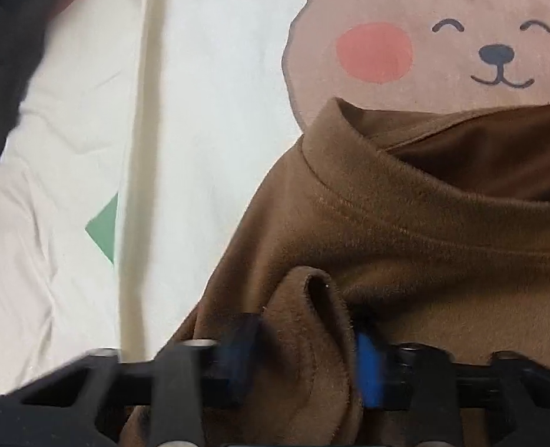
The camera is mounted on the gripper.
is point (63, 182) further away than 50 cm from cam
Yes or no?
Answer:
no
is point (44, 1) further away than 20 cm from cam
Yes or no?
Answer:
yes
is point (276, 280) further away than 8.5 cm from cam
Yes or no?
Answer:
yes
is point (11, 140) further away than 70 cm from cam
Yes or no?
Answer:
no
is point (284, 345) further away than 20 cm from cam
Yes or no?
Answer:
no
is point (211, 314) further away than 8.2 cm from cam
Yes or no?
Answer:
yes
